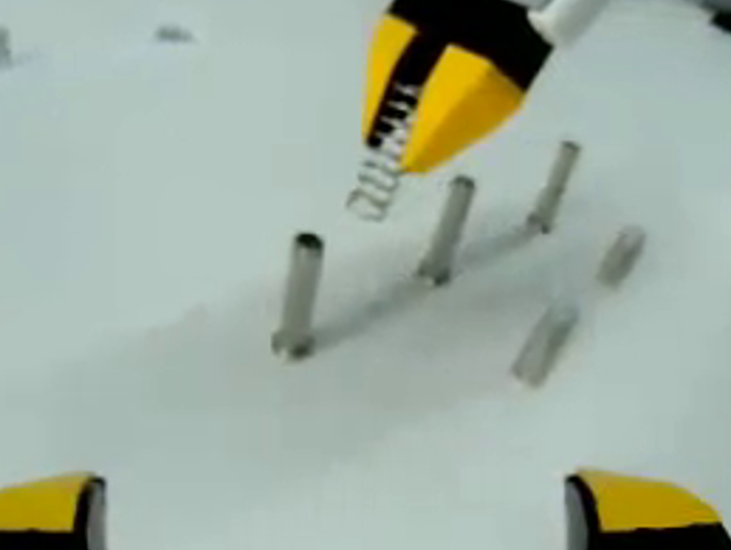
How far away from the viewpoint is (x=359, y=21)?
0.593 metres

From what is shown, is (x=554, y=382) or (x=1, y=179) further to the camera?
(x=1, y=179)

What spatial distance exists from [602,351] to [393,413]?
118 mm

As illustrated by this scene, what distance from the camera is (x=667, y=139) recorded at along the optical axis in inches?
20.62

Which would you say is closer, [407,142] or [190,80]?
[407,142]

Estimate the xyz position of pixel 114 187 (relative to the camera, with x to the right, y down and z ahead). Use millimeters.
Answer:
(-137, -46, 304)

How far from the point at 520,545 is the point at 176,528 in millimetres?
120

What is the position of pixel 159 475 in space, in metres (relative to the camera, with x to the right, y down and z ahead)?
(-0.070, 0.071, 0.192)

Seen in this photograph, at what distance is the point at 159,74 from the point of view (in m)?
0.414

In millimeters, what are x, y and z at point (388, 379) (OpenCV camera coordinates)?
(10, 44, 247)

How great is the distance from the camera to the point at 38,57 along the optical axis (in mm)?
404

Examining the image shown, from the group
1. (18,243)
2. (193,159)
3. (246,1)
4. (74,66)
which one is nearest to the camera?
(18,243)

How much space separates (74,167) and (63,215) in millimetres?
45

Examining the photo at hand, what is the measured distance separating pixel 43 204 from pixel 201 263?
9.6 cm

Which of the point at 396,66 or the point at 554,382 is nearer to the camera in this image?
the point at 396,66

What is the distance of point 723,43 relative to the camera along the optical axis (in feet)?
3.490

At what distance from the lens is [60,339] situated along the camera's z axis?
0.223 meters

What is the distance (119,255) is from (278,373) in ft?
0.324

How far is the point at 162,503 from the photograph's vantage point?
0.184 metres

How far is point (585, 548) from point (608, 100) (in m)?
0.573

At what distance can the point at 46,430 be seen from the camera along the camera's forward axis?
19.2cm

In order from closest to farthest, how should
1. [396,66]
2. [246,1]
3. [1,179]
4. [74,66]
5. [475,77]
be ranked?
1. [475,77]
2. [396,66]
3. [1,179]
4. [74,66]
5. [246,1]

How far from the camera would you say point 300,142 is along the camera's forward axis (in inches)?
14.79
